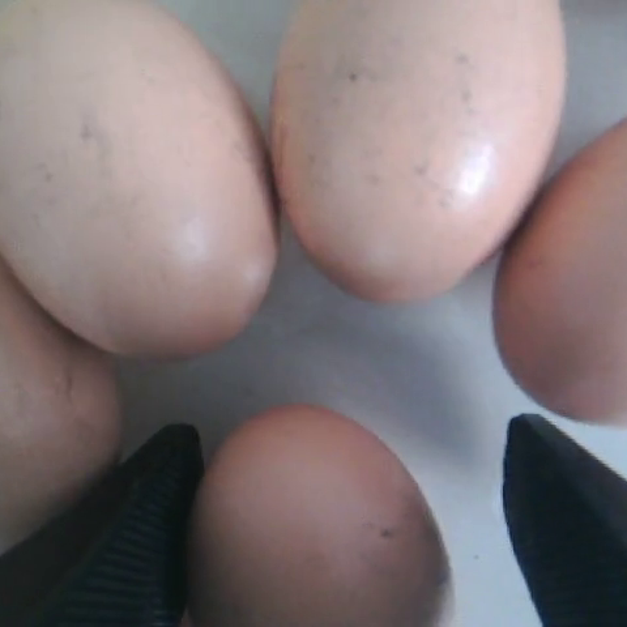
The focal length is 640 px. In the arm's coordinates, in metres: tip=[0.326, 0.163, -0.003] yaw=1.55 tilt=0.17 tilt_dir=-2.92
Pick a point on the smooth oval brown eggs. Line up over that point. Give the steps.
Smooth oval brown eggs: pixel (315, 524)
Where the gripper would land: (353, 468)
Error right in the image ≈ -0.005 m
Error up in the image ≈ 0.009 m (as if seen from straight overhead; perspective puts the point's pixel below the landing spot)
Image right, in the arm's axes = (cos(yaw), sin(yaw)) = (cos(1.55), sin(1.55)) = (0.021, 1.000)
Image up, in the arm's axes = (-sin(yaw), cos(yaw)) = (-1.000, 0.021)
Move = error right × image right + error up × image up = -0.005 × (0.021, 1.000) + 0.009 × (-1.000, 0.021) = (-0.009, -0.005) m
New position = tip + move = (0.326, 0.163) + (-0.009, -0.005) = (0.317, 0.158) m
Length of the move = √((-0.009)² + (-0.005)²) = 0.010 m
Lined up before the move (within 0.02 m)? 0.010 < 0.02, so yes
